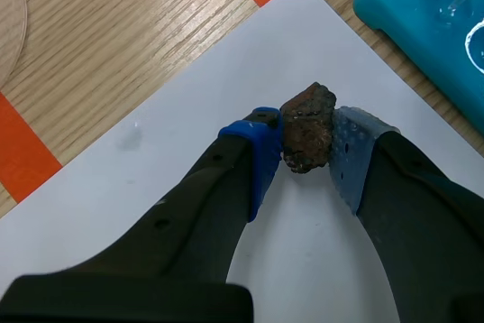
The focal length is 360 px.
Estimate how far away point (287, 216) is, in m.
0.129
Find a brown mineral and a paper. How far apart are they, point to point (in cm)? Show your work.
Brown mineral: at (306, 128), depth ~ 13.3 cm
Paper: at (155, 166), depth ~ 13.0 cm
Gap across the image ~ 5.7 cm
Depth gap = 13.3 - 13.0 = 0.3 cm
Total distance = sqrt(gap across the image**2 + depth gap**2) = sqrt(5.7**2 + 0.3**2) = 5.7 cm
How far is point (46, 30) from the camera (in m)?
0.136
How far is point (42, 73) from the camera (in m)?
0.133
